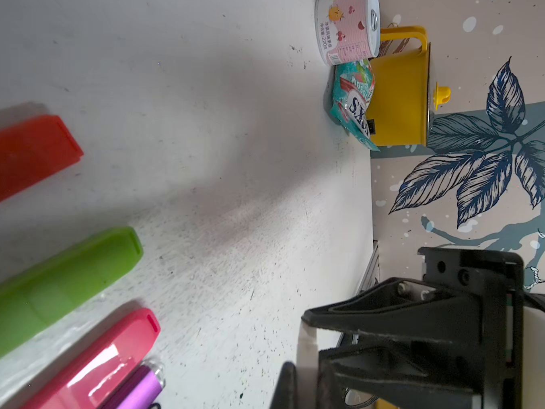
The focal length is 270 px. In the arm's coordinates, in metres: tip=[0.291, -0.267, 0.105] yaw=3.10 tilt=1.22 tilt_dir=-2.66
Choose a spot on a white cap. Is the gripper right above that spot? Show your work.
White cap: pixel (306, 358)
Spot straight below the gripper: (145, 335)
Gap right in the picture ≈ -0.002 m
Gap up in the picture ≈ 0.006 m (measured in the arm's xy plane; from this camera angle, the point appears below the landing spot)
Picture right, in the arm's axes = (cos(yaw), sin(yaw)) = (cos(3.10), sin(3.10)) = (-0.999, 0.042)
Picture up, in the arm's axes = (-sin(yaw), cos(yaw)) = (-0.042, -0.999)
Move = gap right · picture right + gap up · picture up = -0.002 · (-0.999, 0.042) + 0.006 · (-0.042, -0.999) = (0.002, -0.006) m
New position = tip + move = (0.291, -0.267) + (0.002, -0.006) = (0.293, -0.273) m
Length of the move = √(0.002² + (-0.006)²) = 0.006 m
Lined up (within 0.02 m)? 0.006 < 0.02, so yes
